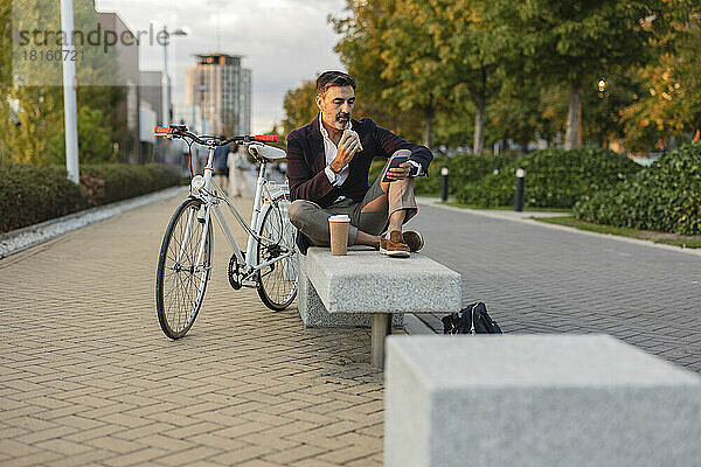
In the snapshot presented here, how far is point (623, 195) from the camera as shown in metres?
15.3

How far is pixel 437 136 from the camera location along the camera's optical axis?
6144cm

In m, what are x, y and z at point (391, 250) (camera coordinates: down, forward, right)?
(0.10, 5.11, 0.25)

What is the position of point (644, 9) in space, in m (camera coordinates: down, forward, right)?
(-5.15, 19.84, 6.76)

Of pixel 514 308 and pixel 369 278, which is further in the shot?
pixel 514 308

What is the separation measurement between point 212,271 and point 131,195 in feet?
62.1

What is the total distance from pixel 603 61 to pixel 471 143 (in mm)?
42756

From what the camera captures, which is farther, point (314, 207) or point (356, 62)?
point (356, 62)

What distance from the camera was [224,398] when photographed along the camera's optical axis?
14.3 feet

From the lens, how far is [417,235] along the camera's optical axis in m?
5.46

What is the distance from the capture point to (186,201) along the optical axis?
552 cm

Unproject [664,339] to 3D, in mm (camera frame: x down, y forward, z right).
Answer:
(742, 6051, 2200)

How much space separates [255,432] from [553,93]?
132ft

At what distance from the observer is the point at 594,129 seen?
45.3 meters

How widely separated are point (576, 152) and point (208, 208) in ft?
53.6

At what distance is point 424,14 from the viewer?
91.1 feet

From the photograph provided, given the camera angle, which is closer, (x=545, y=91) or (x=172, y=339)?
(x=172, y=339)

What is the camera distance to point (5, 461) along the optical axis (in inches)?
137

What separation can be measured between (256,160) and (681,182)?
9449 mm

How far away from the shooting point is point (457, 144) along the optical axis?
6269cm

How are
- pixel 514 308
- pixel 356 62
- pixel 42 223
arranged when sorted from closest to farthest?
pixel 514 308, pixel 42 223, pixel 356 62

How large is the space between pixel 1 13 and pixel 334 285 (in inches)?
667

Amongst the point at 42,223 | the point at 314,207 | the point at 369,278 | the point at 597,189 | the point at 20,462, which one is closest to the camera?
the point at 20,462
